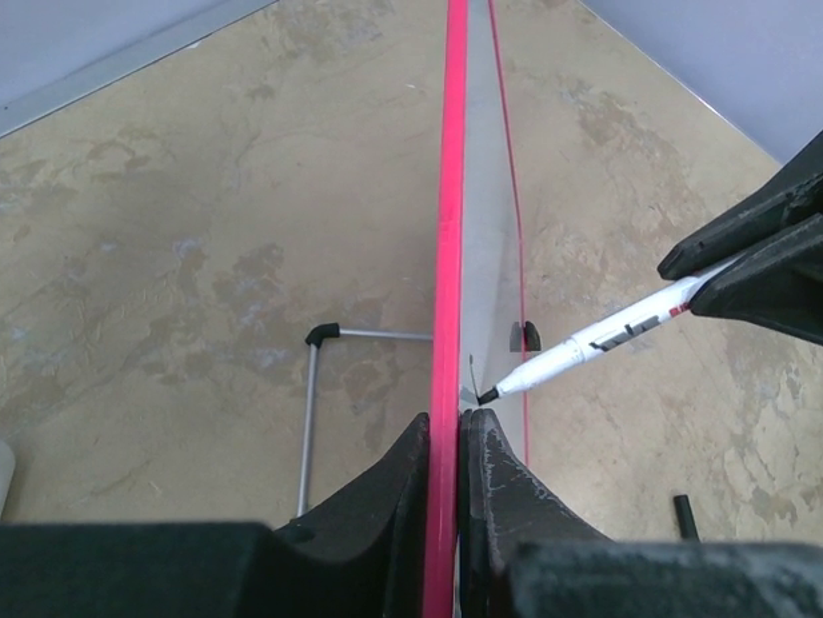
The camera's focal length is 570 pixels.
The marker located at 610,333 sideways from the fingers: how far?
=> Should be 4.7 centimetres to the right.
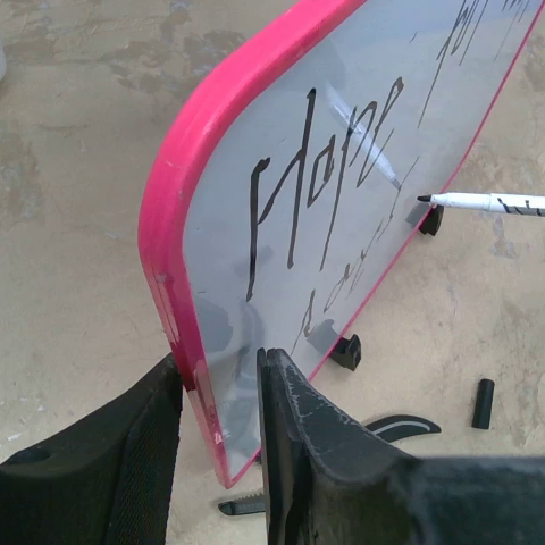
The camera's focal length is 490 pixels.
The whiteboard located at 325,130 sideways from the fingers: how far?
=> Should be 2.4 centimetres to the right.
